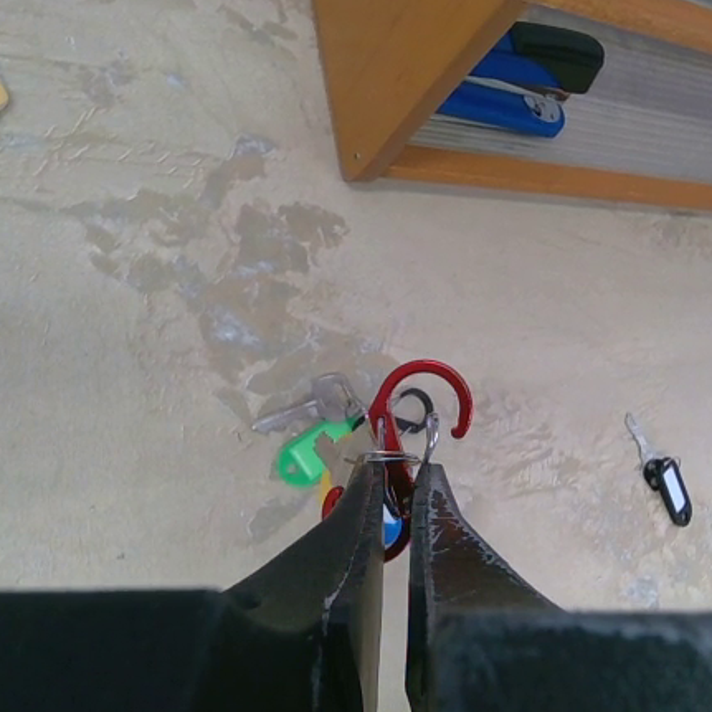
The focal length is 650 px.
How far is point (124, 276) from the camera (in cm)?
28.6
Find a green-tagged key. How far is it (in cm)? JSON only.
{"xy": [301, 468], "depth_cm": 30.3}
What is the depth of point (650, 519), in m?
0.412
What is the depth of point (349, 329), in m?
0.336
